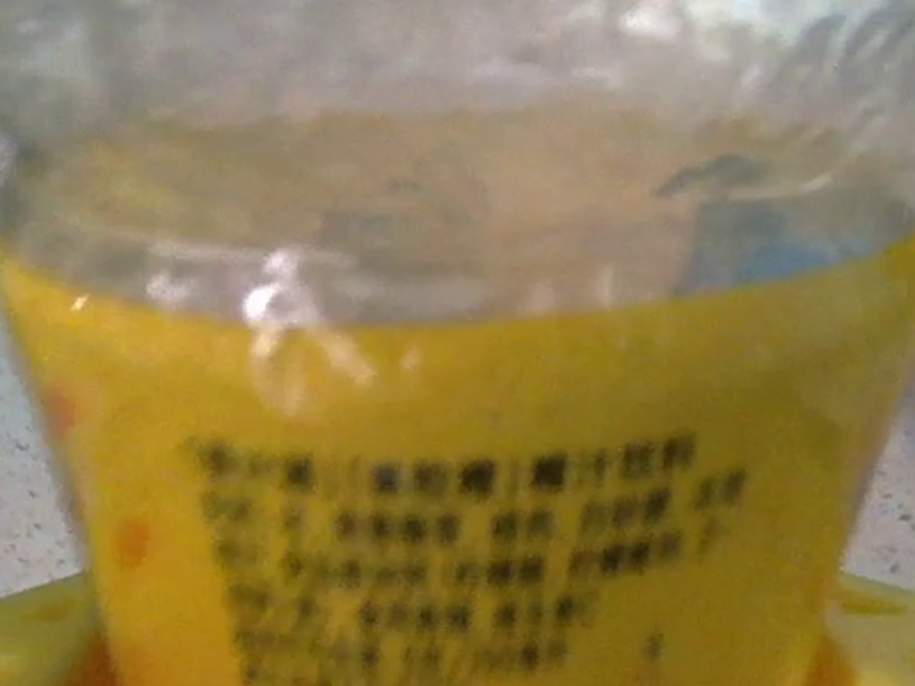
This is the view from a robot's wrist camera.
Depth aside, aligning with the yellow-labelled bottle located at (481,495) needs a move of 0 cm right and 4 cm up.
